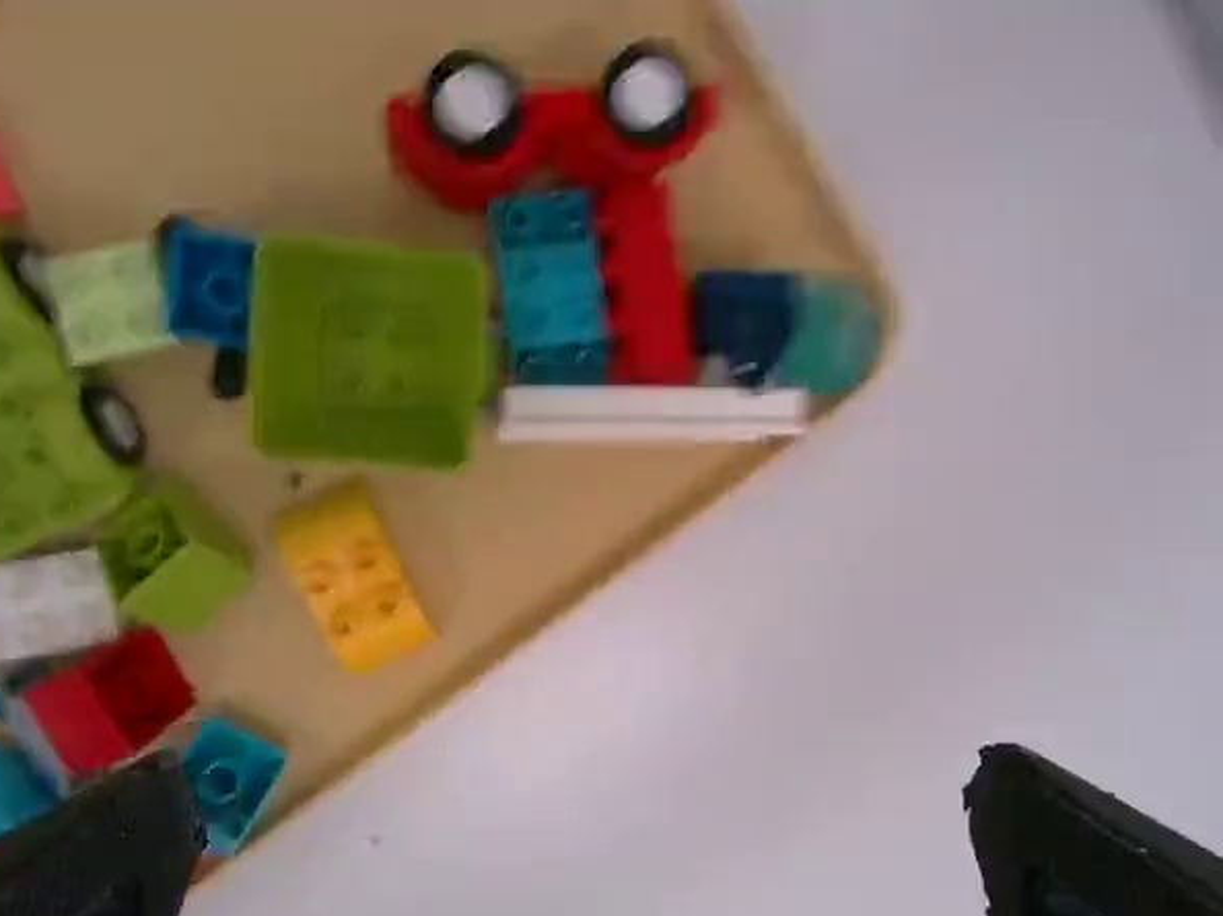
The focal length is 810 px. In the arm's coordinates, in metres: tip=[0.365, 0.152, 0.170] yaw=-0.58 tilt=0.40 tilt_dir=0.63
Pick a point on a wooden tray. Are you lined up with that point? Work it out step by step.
Wooden tray: pixel (523, 538)
Where the gripper would land: (501, 550)
Error right in the image ~ 0.008 m
Error up in the image ~ 0.004 m
Image right, in the arm's axes = (cos(yaw), sin(yaw)) = (cos(-0.58), sin(-0.58)) = (0.836, -0.548)
Image up, in the arm's axes = (-sin(yaw), cos(yaw)) = (0.548, 0.836)
Move = error right * image right + error up * image up = 0.008 * (0.836, -0.548) + 0.004 * (0.548, 0.836) = (0.009, -0.001) m
Target = tip + move = (0.365, 0.152) + (0.009, -0.001) = (0.374, 0.151) m
Length of the move = sqrt(0.009**2 + (-0.001)**2) = 0.009 m
Lined up (within 0.02 m)? 0.009 < 0.02, so yes
